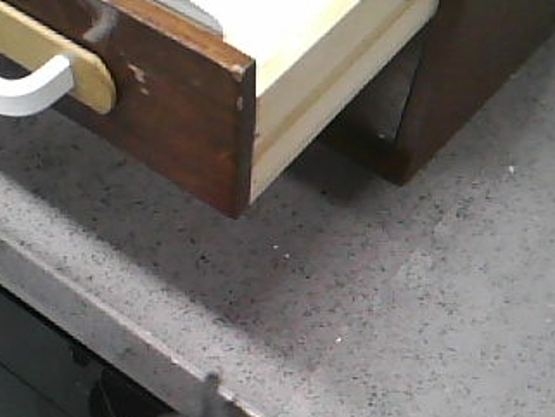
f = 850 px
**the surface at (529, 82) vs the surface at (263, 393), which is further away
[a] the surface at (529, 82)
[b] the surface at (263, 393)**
a

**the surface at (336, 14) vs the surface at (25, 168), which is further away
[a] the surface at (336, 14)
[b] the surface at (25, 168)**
b

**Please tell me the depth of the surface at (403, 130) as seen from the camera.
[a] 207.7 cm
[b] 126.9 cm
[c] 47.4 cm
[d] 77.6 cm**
c

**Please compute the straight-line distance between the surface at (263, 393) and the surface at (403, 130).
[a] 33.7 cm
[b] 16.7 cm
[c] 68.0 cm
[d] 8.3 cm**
b

